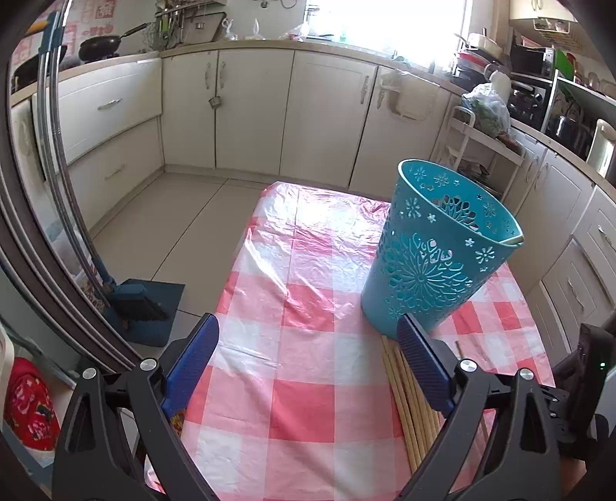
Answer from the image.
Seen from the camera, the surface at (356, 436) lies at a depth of 0.155m.
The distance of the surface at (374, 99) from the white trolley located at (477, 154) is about 0.601m.
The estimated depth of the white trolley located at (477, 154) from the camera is 0.900m.
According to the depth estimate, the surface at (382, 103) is 0.877m from the camera.
